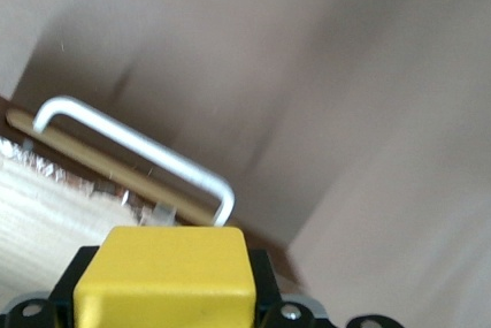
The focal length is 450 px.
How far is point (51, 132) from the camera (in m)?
0.357
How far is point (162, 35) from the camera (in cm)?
47.0
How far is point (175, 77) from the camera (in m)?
0.484
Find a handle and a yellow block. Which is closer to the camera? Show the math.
Handle: at (204, 178), depth ≈ 37.4 cm
Yellow block: at (165, 296), depth ≈ 11.9 cm
Comparison: 11.9 < 37.4
Closer: yellow block
